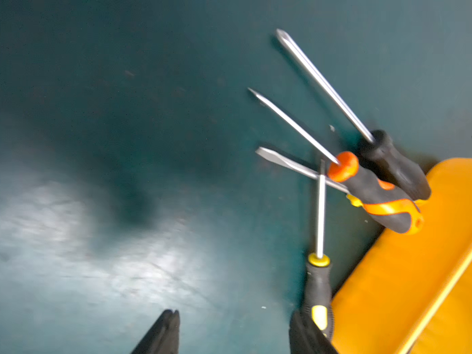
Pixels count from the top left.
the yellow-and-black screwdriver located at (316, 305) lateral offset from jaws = right: 63 millimeters
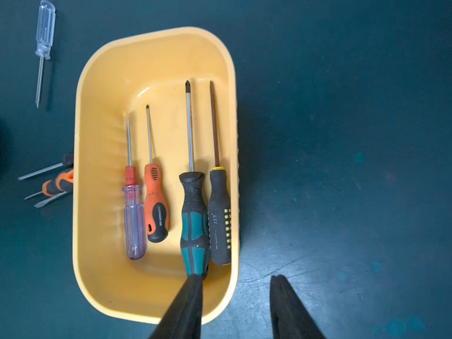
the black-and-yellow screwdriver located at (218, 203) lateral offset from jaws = left: 15 millimeters
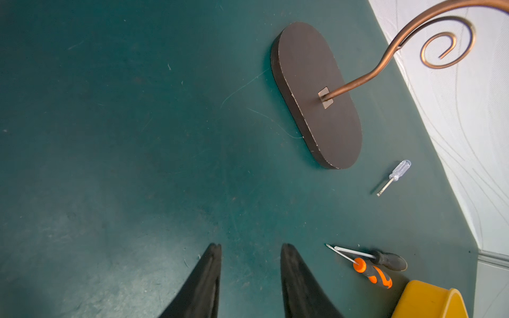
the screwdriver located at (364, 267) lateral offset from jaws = right: 180 millimeters
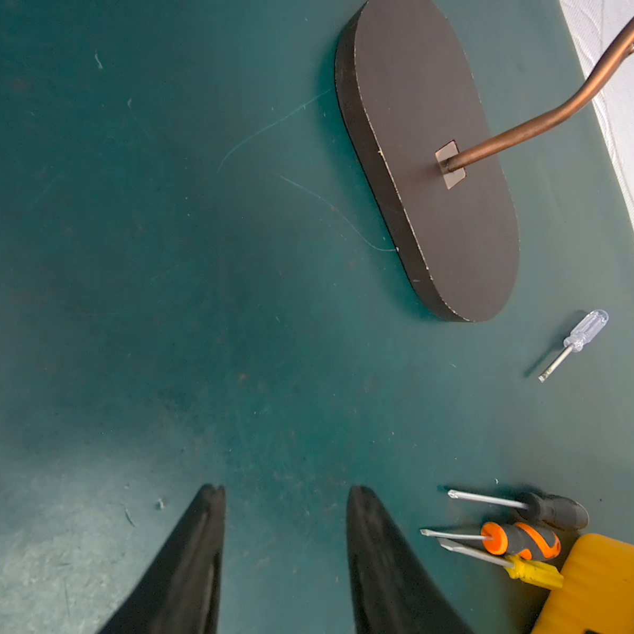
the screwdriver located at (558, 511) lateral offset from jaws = right: 230 millimeters
